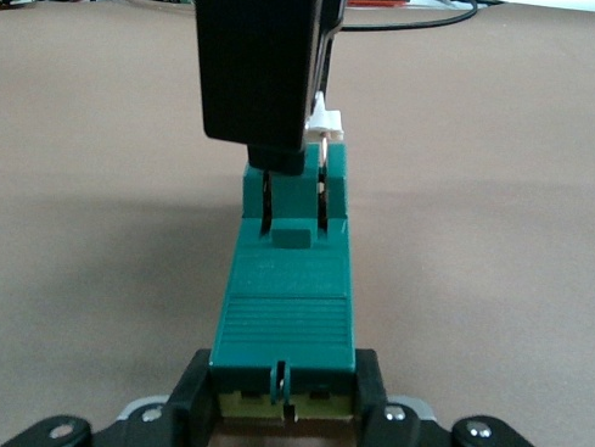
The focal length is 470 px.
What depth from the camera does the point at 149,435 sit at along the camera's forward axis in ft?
0.357

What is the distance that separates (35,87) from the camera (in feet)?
1.271

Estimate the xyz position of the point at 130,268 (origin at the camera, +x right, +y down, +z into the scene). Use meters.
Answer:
(-0.075, 0.020, 0.216)

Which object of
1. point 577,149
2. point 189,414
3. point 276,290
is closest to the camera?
point 189,414

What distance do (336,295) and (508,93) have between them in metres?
0.277

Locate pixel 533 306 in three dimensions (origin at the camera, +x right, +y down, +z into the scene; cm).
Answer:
(9.7, 3.4, 18.8)

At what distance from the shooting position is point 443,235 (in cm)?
22.5

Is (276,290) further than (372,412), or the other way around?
(276,290)

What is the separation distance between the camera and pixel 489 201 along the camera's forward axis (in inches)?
9.67

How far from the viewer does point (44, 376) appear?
173mm

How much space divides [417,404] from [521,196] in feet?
0.475

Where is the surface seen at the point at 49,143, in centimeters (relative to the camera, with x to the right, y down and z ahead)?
(-16.0, -5.2, 31.2)

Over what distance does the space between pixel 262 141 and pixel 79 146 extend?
0.681 ft

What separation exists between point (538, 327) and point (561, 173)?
0.124m

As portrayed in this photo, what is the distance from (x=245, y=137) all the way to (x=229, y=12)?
0.036 m

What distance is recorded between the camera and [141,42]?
1.550ft

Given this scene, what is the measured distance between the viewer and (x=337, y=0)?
15.5 cm

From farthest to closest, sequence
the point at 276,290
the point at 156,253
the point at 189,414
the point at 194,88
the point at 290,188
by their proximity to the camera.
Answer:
1. the point at 194,88
2. the point at 156,253
3. the point at 290,188
4. the point at 276,290
5. the point at 189,414

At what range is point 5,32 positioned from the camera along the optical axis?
507mm

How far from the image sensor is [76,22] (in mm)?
532

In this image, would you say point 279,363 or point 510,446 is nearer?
point 510,446

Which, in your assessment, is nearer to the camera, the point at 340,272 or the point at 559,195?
the point at 340,272

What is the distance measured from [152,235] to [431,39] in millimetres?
357
